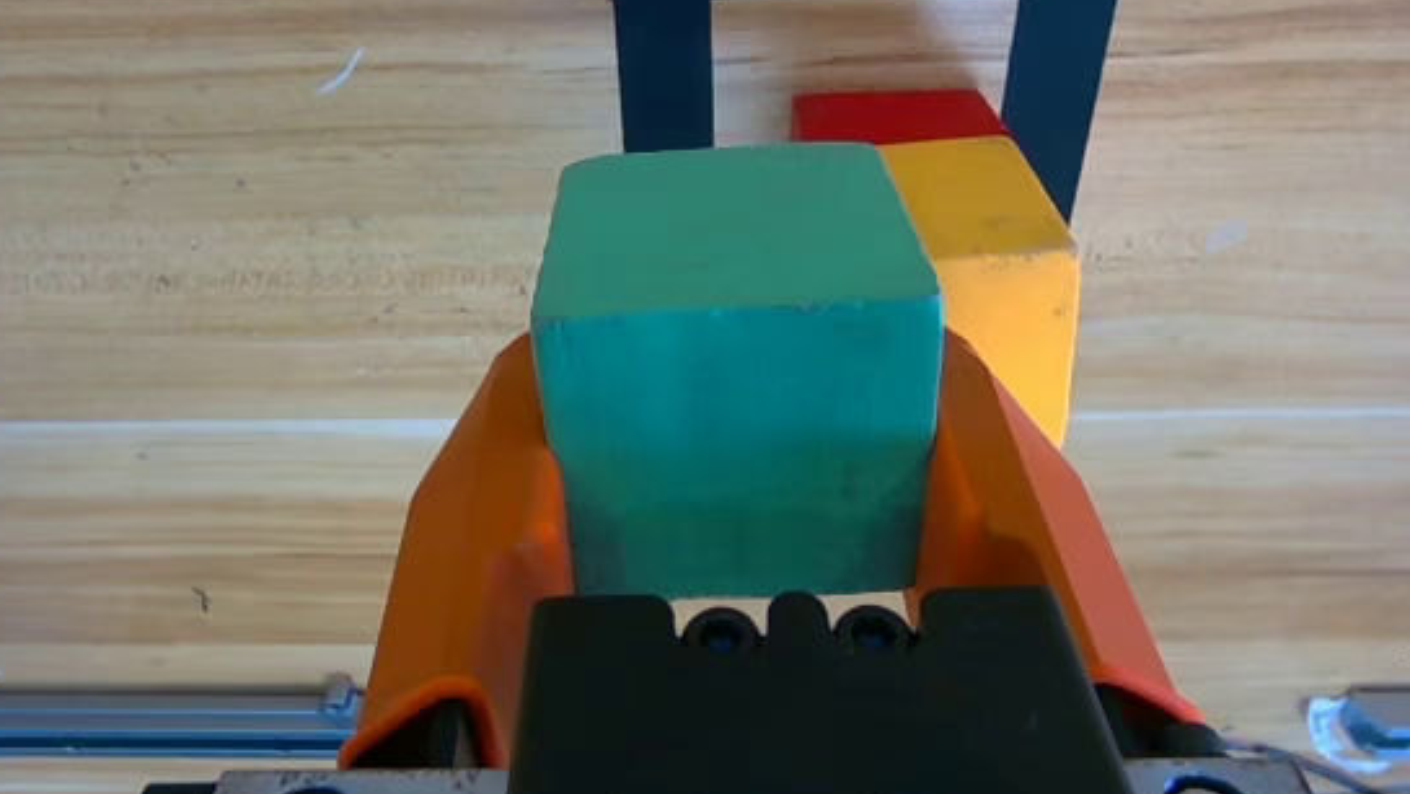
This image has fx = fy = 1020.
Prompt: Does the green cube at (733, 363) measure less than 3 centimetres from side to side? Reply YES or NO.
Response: NO

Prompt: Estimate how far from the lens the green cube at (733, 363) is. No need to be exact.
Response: 11 centimetres

